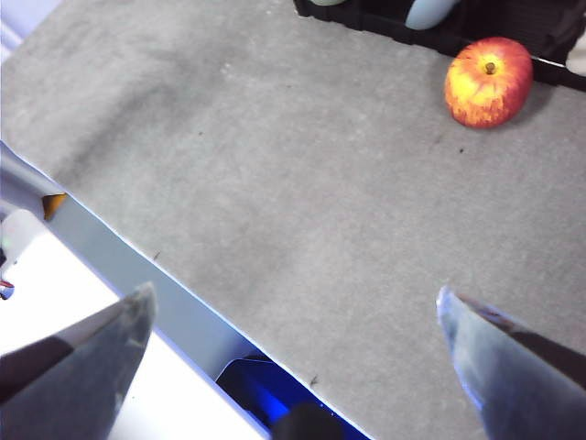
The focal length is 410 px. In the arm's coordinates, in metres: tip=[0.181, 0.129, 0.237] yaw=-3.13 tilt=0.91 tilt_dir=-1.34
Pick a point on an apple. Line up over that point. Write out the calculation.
Apple: pixel (489, 78)
Where the gripper would land: (374, 388)
Gap right in the picture ~ 0.120 m
Gap up in the picture ~ 0.225 m
Picture right, in the arm's axes = (cos(yaw), sin(yaw)) = (cos(-3.13), sin(-3.13)) = (-1.000, -0.012)
Picture up, in the arm's axes = (-sin(yaw), cos(yaw)) = (0.012, -1.000)
Move = gap right * picture right + gap up * picture up = 0.120 * (-1.000, -0.012) + 0.225 * (0.012, -1.000) = (-0.117, -0.226) m
Goal = tip + move = (0.181, 0.129) + (-0.117, -0.226) = (0.064, -0.097) m
Length of the move = sqrt((-0.117)**2 + (-0.226)**2) = 0.254 m
Lined up to begin with (within 0.02 m)? 0.254 >= 0.02, so no
